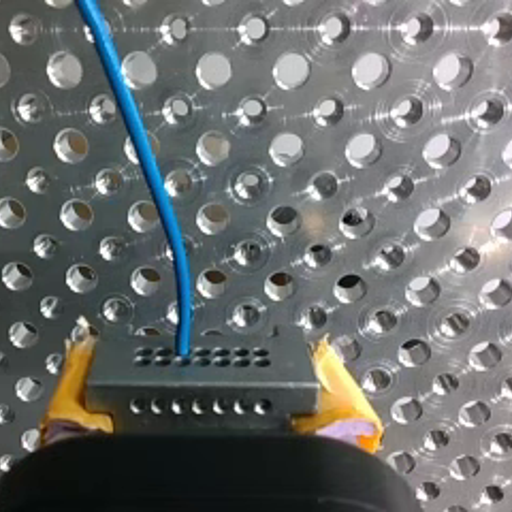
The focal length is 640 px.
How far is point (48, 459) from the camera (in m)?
0.08
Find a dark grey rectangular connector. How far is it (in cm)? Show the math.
Pixel: (244, 385)
Opposite edges: (88, 385), (318, 385)
Size in the image = 318 - 88 = 230 px
True size ≈ 4.2 cm
Distance = focal length × true size / size in the image = 640 × 4.2 / 230 = 11.7 cm
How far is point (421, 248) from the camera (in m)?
0.18
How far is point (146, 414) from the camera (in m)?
0.12
